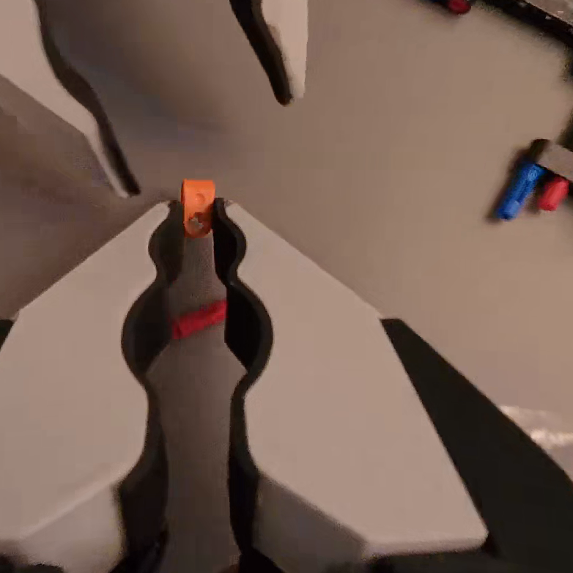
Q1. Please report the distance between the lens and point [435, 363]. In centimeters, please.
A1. 9.2 cm

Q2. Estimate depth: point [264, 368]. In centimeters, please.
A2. 8.6 cm

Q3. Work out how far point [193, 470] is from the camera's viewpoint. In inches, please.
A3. 6.1 in

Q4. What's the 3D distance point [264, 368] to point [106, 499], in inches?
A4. 1.2 in

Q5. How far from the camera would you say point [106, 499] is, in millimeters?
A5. 66 mm

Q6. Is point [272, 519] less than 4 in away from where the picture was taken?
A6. Yes

